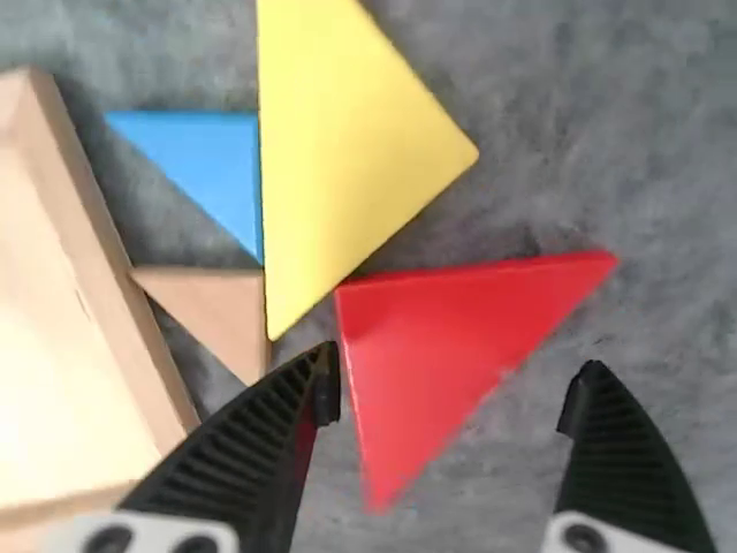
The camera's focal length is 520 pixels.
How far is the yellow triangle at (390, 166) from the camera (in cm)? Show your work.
Actual size: about 4.8 cm
Endpoints: (261, 170), (473, 164)
Size in the image = sqrt((473 - 261)^2 + (170 - 164)^2) = 212 px
Distance = focal length * actual size / size in the image = 520 * 4.8 / 212 = 11.8 cm
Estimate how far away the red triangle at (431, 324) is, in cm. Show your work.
Actual size: about 4.2 cm
Endpoints: (378, 274), (495, 386)
Size in the image = sqrt((495 - 378)^2 + (386 - 274)^2) = 162 px
Distance = focal length * actual size / size in the image = 520 * 4.2 / 162 = 13.5 cm
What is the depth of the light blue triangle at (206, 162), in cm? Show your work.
Actual size: about 2.4 cm
Endpoints: (181, 190), (252, 113)
Size in the image = sqrt((252 - 181)^2 + (190 - 113)^2) = 105 px
Distance = focal length * actual size / size in the image = 520 * 2.4 / 105 = 11.9 cm
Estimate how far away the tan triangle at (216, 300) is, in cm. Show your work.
Actual size: about 2.2 cm
Endpoints: (189, 331), (245, 270)
Size in the image = sqrt((245 - 189)^2 + (331 - 270)^2) = 83 px
Distance = focal length * actual size / size in the image = 520 * 2.2 / 83 = 13.8 cm
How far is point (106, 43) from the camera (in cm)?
11.8
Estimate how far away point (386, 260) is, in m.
0.133
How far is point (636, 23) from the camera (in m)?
0.116
